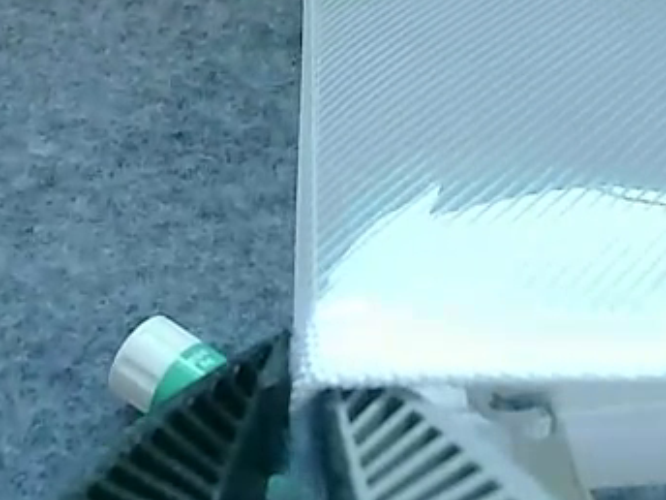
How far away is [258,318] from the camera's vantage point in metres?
0.21

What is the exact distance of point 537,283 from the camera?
15.9 cm

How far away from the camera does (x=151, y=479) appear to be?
10.0 cm

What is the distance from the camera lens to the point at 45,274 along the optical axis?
0.22m

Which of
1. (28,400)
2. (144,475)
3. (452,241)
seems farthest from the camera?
(28,400)

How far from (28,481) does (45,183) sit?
0.258 feet

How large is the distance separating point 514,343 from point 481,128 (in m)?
0.07

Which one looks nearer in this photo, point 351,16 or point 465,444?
point 465,444

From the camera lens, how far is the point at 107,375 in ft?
0.68

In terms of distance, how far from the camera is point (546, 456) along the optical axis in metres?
0.13

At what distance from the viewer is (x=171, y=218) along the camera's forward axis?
0.741 feet

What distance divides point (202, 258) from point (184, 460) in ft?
0.39

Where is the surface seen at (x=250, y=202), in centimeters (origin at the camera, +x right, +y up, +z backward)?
(-2.1, 1.2, -22.6)

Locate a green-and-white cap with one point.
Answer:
(159, 359)

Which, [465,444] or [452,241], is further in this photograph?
[452,241]

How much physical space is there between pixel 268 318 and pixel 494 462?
11.4 cm

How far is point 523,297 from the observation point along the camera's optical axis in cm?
15.7

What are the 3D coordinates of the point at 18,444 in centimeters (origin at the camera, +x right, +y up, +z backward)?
(-7.3, -4.5, -20.3)
